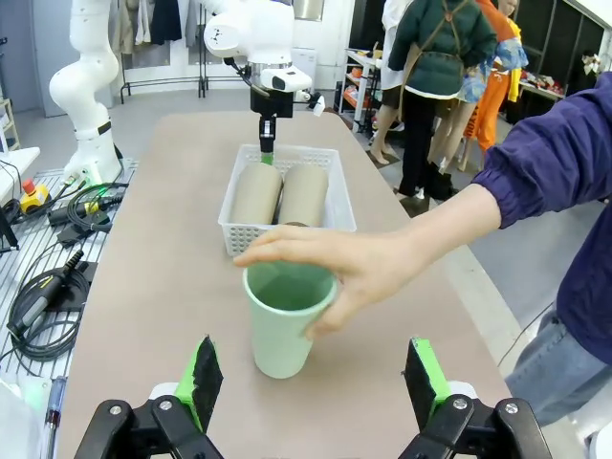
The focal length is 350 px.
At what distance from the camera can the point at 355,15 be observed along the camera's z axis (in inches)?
136.80

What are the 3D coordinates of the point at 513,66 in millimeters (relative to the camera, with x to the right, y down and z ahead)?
(1286, -1120, 1707)

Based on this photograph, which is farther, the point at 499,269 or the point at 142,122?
the point at 142,122

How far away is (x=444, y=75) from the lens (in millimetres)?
1678

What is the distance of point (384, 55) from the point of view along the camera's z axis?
6.902 ft

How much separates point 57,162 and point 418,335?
3098 mm

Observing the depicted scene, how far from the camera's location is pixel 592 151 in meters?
0.278

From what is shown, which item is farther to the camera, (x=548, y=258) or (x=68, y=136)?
(x=68, y=136)

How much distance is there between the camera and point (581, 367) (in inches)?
21.02

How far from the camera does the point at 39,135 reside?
9.118 ft

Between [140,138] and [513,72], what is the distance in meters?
3.172

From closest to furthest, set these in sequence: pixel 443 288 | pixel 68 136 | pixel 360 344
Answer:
1. pixel 360 344
2. pixel 443 288
3. pixel 68 136

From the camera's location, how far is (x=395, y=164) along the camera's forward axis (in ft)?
9.200

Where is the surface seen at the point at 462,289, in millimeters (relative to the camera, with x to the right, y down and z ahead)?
(831, 241, 1737)

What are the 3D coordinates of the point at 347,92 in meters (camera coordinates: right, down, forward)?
(0.393, -1.526, 3.231)

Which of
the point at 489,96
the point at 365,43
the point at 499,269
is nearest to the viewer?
the point at 499,269

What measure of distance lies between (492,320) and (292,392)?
1.543 meters

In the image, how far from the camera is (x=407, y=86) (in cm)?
181.3

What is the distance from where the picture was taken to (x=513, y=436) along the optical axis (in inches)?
2.90

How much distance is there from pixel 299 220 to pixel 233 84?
392.4 centimetres

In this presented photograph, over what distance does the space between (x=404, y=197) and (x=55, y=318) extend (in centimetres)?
218.2

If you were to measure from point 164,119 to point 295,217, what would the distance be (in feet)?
2.354

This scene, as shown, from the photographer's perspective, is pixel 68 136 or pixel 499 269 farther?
pixel 68 136
